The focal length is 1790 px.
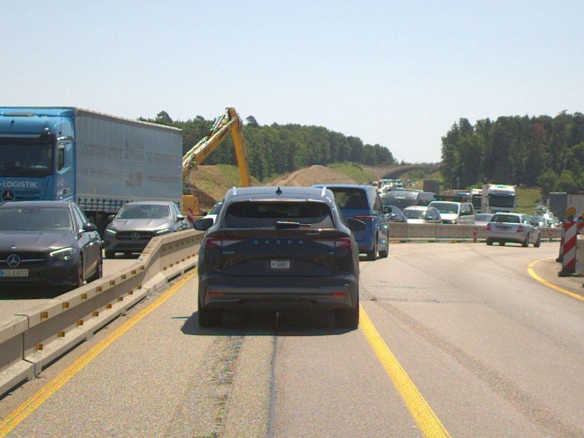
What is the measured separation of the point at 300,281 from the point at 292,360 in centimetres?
251

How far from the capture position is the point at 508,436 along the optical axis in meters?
11.4

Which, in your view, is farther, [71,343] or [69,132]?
[69,132]

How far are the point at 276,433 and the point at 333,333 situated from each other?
8221 millimetres

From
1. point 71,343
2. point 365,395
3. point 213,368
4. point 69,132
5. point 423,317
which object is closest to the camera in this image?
point 365,395

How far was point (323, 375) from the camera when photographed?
587 inches

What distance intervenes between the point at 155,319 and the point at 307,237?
3.46 metres

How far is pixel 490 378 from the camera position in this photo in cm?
1495

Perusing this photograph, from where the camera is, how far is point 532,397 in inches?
536

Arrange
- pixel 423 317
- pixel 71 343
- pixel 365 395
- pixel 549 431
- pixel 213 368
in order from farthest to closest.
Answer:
1. pixel 423 317
2. pixel 71 343
3. pixel 213 368
4. pixel 365 395
5. pixel 549 431

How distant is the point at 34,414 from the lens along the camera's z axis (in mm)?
12287

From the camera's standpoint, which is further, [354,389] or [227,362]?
[227,362]

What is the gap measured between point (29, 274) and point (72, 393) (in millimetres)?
13198

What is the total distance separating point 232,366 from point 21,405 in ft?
10.5

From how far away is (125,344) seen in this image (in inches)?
710

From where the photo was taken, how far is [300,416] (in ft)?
39.9

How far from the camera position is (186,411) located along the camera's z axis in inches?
489

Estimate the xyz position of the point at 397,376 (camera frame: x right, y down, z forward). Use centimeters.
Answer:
(87, 131, 1488)

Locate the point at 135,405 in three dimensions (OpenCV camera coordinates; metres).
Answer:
(-1.12, 1.33, 12.83)

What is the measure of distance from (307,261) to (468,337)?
2041 mm

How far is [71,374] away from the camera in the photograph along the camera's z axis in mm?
15000

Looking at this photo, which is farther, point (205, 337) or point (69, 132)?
point (69, 132)

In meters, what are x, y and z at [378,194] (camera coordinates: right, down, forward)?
(2.12, -0.59, 43.52)
